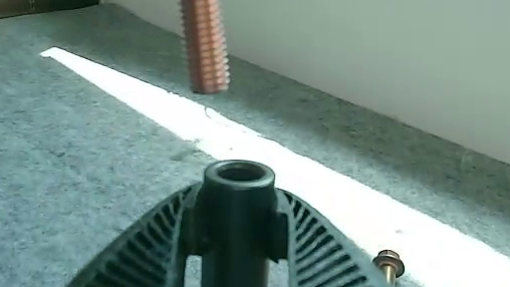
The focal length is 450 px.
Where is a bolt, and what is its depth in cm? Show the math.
Position in the image: (387, 261)
Opposite edges: (380, 251), (399, 276)
Apparent size = √((399 − 380)² + (276 − 251)²) = 31 px
True size ≈ 1.9 cm
Distance = focal length × true size / apparent size = 450 × 1.9 / 31 = 27.6 cm
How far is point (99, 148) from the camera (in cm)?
38.7
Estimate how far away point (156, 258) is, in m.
0.092
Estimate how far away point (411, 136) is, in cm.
46.9
